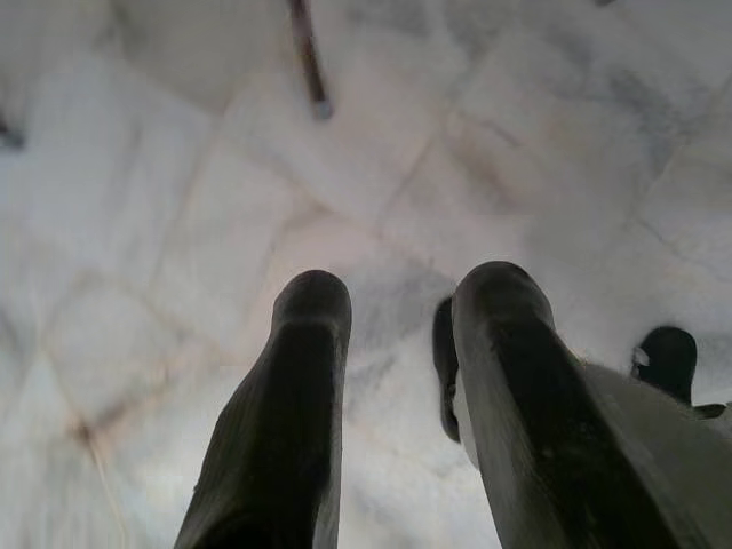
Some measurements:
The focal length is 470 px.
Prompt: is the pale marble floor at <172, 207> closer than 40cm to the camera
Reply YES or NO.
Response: NO.

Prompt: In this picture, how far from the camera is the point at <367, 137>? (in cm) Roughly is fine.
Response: 59

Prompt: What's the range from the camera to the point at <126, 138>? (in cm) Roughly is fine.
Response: 63

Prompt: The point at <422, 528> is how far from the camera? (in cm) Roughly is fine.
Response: 60

